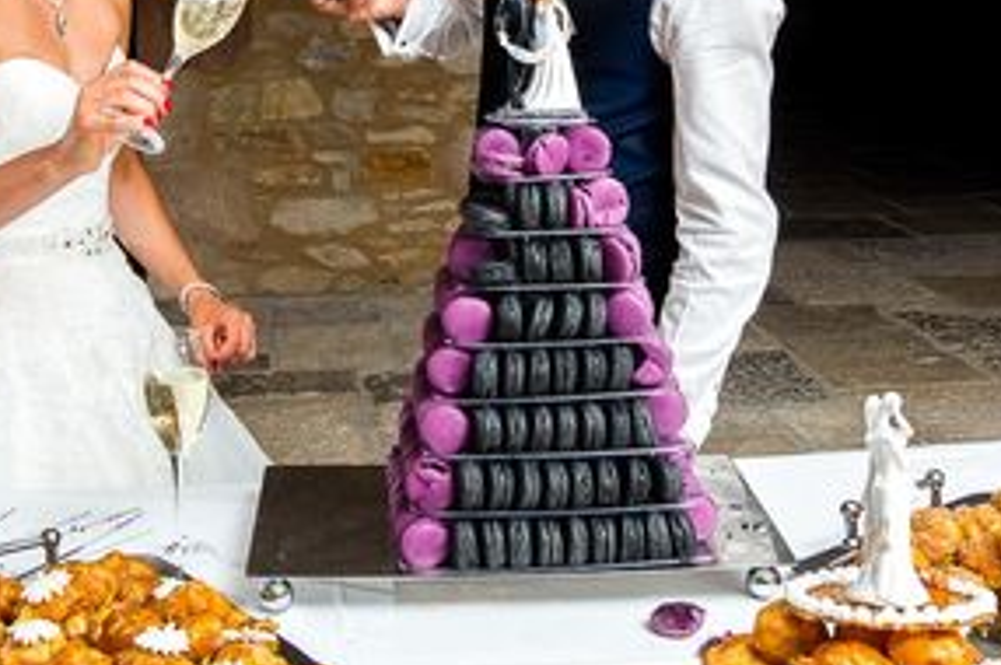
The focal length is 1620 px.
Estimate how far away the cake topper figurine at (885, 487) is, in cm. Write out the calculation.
Endpoints: (874, 394), (891, 607)
Actual size: about 15.9 cm
Size in pixels = sqrt((891 - 874)^2 + (607 - 394)^2) = 214 px
Depth = focal length * actual size / size in pixels = 1620 * 15.9 / 214 = 120.4 cm
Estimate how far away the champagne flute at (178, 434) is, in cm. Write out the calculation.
Endpoints: (184, 332), (176, 554)
Actual size: about 24.2 cm
Size in pixels = sqrt((184 - 176)^2 + (554 - 332)^2) = 222 px
Depth = focal length * actual size / size in pixels = 1620 * 24.2 / 222 = 176.6 cm
